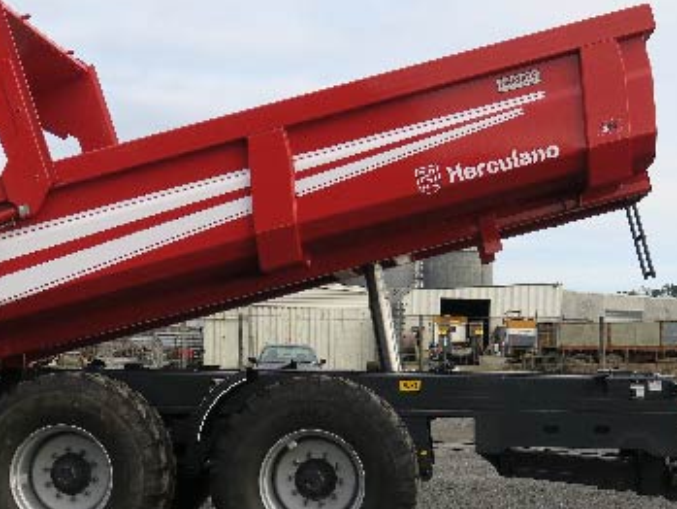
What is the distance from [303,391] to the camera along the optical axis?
21.3ft

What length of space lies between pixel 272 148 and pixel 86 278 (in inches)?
55.2

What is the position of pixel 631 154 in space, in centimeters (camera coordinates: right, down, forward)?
(172, -59, 662)

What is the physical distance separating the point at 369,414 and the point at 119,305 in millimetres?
1826

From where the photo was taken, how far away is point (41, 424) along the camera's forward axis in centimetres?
673

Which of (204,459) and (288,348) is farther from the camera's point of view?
(288,348)

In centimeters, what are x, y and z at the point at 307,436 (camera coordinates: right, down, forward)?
(-18, 106, 649)

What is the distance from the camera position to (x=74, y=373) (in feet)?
22.4

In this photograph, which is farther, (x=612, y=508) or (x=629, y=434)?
(x=612, y=508)

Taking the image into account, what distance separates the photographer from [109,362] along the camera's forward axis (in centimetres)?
819

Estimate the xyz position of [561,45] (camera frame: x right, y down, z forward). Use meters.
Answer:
(1.30, -1.22, 6.61)

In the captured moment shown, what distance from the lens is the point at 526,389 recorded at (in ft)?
21.8

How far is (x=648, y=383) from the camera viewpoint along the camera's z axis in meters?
6.62

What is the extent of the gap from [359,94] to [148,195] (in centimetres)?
141

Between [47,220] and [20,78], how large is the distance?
0.89 metres

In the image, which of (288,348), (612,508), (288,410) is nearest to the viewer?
(288,410)

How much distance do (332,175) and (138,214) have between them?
1.20 m

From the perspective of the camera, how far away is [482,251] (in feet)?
23.5

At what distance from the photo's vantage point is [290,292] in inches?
289

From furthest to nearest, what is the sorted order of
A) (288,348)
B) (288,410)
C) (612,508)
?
1. (288,348)
2. (612,508)
3. (288,410)

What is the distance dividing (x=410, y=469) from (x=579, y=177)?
2.01 meters

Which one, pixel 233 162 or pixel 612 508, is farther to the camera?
pixel 612 508

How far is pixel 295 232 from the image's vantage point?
6696mm
